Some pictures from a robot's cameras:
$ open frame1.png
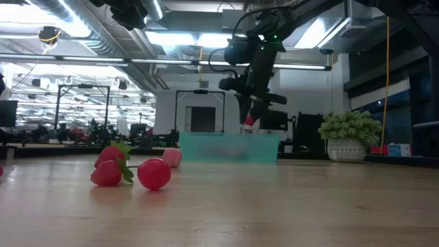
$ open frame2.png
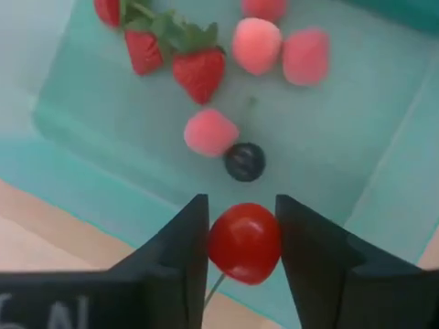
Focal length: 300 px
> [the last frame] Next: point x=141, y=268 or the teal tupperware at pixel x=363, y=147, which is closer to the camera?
point x=141, y=268
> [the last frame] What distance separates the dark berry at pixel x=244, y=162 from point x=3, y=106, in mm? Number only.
191
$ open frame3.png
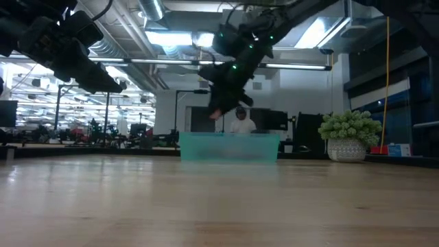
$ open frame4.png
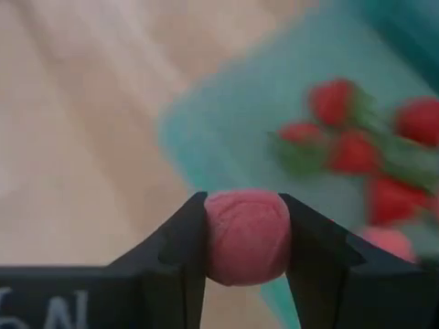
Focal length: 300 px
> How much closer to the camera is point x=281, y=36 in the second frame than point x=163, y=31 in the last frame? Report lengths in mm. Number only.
78
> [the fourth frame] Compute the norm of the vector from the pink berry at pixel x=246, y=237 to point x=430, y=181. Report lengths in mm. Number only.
160
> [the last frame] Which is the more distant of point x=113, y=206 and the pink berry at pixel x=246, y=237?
point x=113, y=206
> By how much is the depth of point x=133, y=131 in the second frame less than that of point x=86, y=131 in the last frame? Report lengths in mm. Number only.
47
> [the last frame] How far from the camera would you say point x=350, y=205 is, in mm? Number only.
211
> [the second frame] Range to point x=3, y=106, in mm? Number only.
224
